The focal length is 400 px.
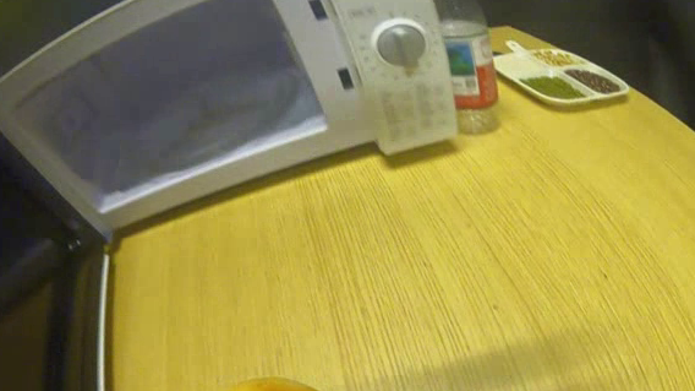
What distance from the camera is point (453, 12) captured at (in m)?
0.31

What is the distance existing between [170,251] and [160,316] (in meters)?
0.09

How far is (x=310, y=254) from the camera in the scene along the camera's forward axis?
0.32 meters

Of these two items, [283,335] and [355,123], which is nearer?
[283,335]

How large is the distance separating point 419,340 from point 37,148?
37.3 cm

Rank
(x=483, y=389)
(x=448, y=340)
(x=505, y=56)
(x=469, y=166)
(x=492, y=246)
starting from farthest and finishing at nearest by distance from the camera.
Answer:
(x=505, y=56), (x=469, y=166), (x=492, y=246), (x=448, y=340), (x=483, y=389)

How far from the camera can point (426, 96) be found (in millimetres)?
338

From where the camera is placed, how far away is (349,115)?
373 millimetres

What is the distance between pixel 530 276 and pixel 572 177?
130 mm

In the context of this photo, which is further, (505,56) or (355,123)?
(505,56)

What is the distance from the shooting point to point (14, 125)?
262 millimetres

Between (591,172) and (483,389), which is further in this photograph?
(591,172)

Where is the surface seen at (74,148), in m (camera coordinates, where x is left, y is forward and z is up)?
(0.261, 0.329, 0.068)

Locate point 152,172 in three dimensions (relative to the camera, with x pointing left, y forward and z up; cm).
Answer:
(20.2, 39.0, 3.6)

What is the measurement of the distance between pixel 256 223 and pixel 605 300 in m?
0.31

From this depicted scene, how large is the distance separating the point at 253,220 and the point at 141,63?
7.85 inches

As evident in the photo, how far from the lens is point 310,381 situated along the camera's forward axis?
0.783ft

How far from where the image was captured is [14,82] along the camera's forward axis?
9.29 inches

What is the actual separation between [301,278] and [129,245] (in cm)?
22.4

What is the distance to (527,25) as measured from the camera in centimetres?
63.3

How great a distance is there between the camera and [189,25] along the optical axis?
0.949 ft

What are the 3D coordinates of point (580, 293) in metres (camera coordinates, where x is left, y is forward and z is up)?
(-0.171, 0.246, -0.066)

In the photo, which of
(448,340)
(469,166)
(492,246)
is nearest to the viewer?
(448,340)
